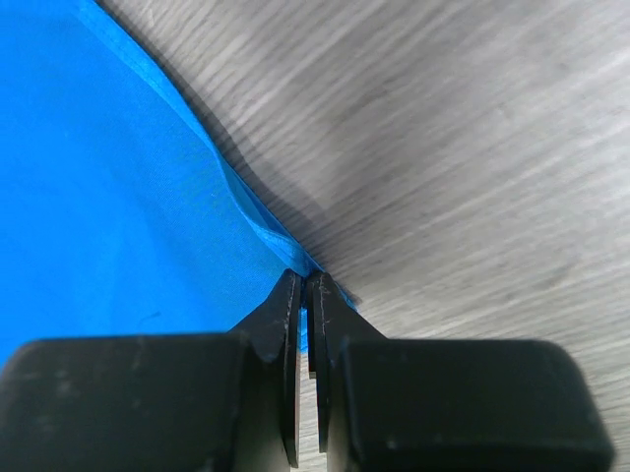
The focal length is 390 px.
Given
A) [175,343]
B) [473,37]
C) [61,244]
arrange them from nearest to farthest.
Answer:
[175,343] → [473,37] → [61,244]

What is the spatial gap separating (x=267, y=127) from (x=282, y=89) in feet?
0.046

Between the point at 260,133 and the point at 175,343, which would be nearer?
the point at 175,343

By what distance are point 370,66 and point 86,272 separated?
0.172 metres

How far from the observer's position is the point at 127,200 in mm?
164

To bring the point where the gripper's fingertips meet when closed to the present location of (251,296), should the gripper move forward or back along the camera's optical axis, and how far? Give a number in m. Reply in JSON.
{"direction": "forward", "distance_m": 0.020}

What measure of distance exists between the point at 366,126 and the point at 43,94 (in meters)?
0.128

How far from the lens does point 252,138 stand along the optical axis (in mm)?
137

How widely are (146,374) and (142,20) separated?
138 mm

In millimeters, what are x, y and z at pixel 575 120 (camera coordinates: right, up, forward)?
(71, 32, 105)

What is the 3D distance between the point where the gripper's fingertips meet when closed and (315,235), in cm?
1.8

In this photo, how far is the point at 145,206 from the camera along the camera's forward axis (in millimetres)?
163

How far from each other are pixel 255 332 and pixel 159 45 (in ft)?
0.352

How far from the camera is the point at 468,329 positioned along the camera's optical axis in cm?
14.4

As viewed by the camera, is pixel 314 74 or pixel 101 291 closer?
pixel 314 74

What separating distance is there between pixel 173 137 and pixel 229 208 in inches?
1.32

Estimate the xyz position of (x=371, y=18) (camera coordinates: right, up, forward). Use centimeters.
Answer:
(1.6, 6.2, 11.0)

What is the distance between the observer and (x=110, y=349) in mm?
34

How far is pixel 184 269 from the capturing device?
0.571 feet

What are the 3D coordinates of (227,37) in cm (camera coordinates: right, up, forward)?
(-2.9, 6.4, 12.5)

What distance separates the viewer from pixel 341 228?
0.141 meters

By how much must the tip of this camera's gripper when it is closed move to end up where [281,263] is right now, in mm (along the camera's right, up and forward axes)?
(-12, 7, 7)

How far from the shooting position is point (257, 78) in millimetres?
127

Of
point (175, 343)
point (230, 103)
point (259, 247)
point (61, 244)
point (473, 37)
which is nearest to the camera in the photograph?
point (175, 343)

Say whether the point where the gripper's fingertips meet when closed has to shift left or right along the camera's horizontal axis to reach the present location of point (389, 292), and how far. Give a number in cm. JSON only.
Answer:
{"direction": "right", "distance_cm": 3.1}

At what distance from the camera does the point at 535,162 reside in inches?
4.44
